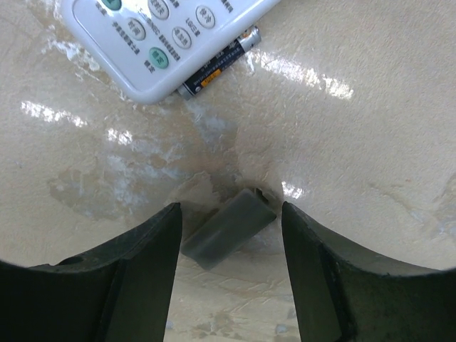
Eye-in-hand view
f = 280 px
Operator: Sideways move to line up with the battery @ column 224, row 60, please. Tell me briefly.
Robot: About 0.3 cm to the left.
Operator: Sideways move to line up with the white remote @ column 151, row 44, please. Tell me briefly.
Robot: About 2.9 cm to the left.
